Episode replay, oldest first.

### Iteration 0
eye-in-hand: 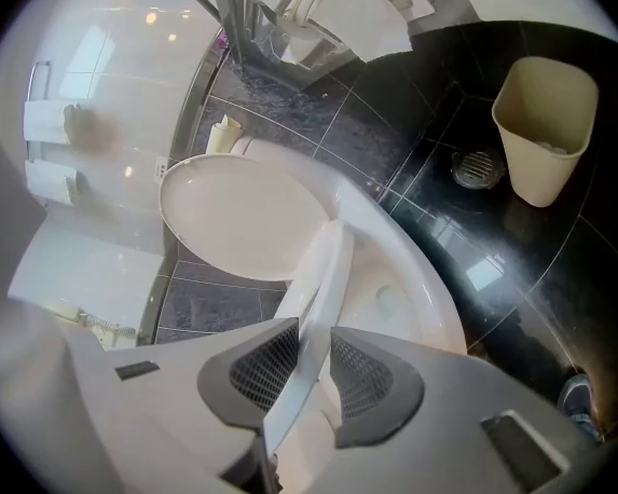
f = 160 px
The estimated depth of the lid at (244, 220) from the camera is 400 mm.
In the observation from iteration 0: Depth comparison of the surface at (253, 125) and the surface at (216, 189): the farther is the surface at (253, 125).

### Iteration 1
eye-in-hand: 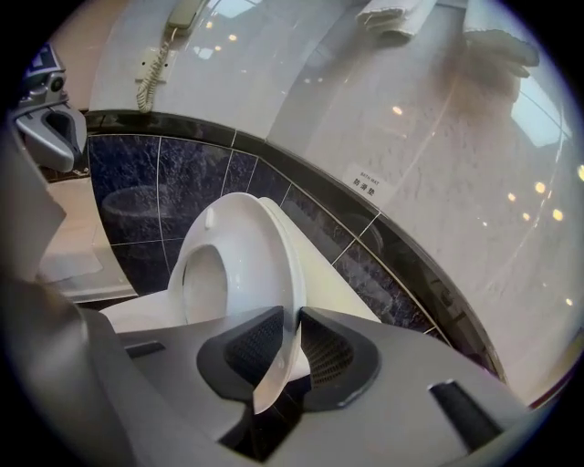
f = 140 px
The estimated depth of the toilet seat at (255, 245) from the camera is 132 mm.
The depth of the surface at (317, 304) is 213 mm.
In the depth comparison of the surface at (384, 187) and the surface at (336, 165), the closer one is the surface at (384, 187).

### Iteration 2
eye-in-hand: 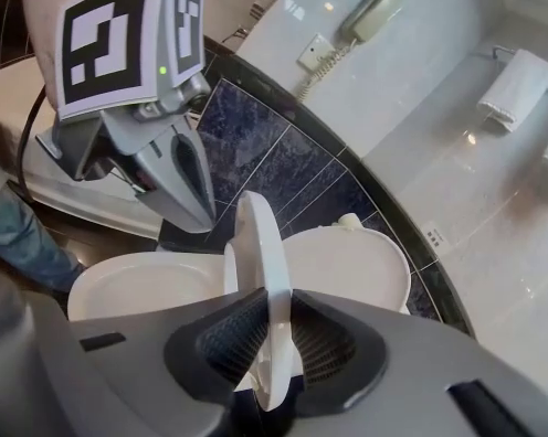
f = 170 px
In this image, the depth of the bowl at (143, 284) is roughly 432 mm.

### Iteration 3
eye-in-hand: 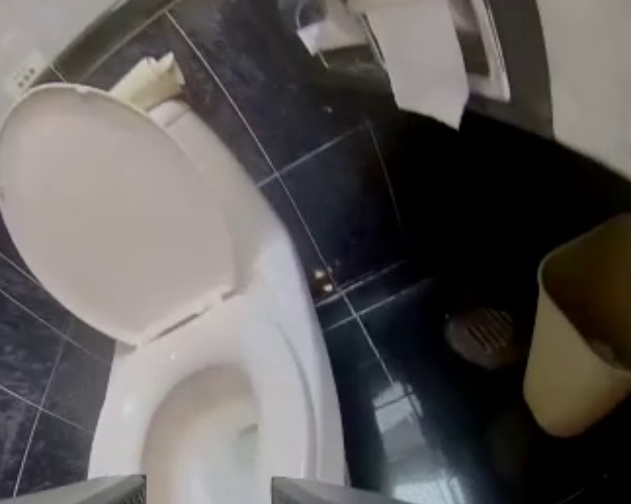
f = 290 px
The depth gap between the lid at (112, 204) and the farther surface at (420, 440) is 177 mm.
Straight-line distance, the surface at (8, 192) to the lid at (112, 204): 190 mm.
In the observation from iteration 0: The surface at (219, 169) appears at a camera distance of 317 mm.
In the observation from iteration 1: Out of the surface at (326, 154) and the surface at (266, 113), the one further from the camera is the surface at (266, 113).
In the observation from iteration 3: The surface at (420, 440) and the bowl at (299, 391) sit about 423 mm from each other.
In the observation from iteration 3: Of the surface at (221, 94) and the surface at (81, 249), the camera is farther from the surface at (221, 94).
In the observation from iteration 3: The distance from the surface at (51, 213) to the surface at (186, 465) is 493 mm.
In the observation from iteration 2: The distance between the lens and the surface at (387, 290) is 289 mm.
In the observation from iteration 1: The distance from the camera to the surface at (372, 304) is 240 mm.
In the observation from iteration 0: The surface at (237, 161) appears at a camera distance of 308 mm.
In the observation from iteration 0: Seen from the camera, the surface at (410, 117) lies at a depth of 506 mm.
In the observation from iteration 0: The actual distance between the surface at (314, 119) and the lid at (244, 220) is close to 412 mm.
